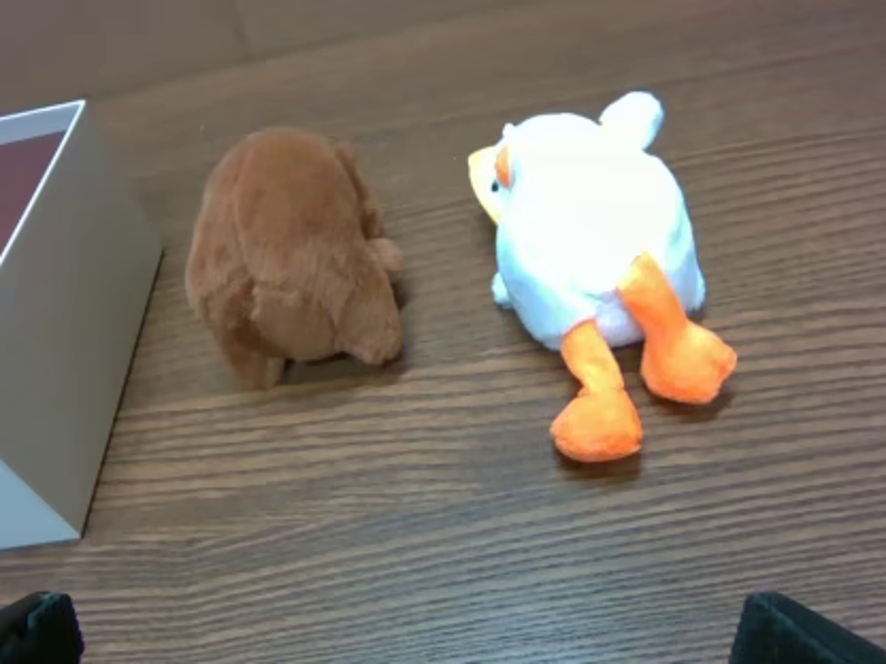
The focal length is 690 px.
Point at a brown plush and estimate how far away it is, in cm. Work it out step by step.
Location: (290, 269)
Opposite edges: (264, 133), (311, 358)
Size in the image = sqrt((311 - 264)**2 + (358 - 133)**2) = 230 px
Physical size ~ 9.5 cm
Depth = focal length * physical size / size in the image = 690 * 9.5 / 230 = 28.5 cm
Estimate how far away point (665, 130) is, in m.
0.388
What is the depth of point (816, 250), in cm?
30.4
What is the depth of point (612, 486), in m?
0.246
